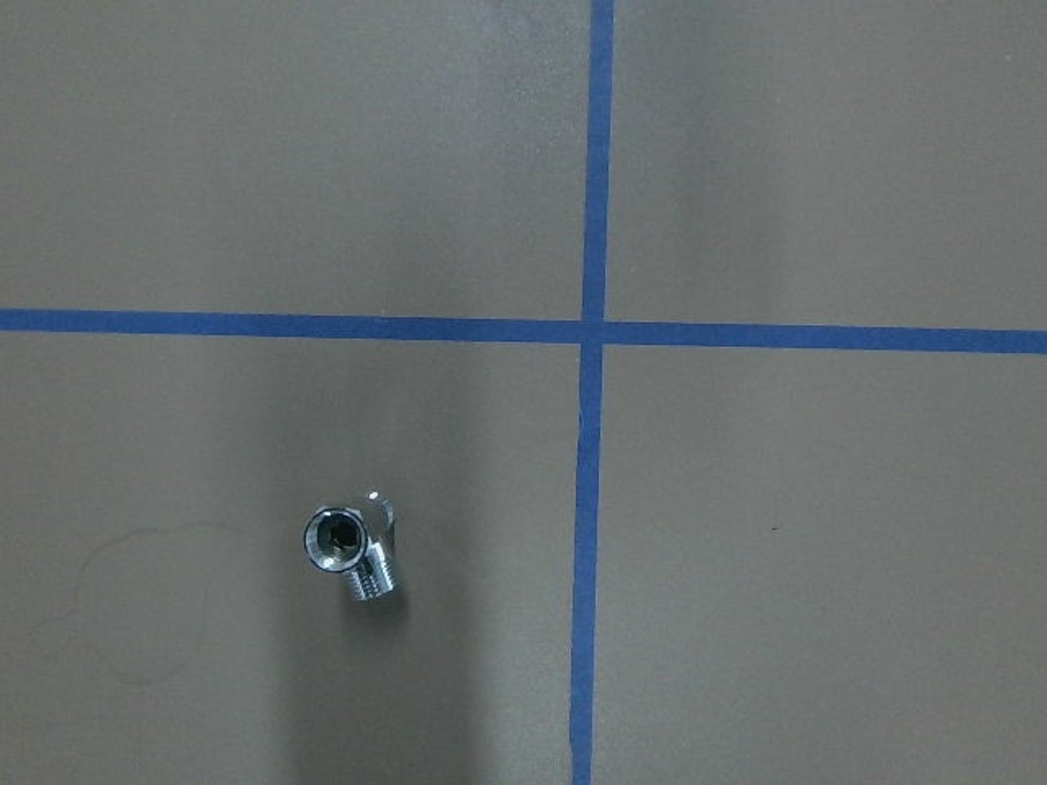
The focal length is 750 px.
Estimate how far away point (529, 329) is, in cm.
33.4
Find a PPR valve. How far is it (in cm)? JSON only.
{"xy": [347, 535], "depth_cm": 29.5}
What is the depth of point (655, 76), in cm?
33.1
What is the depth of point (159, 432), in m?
0.339
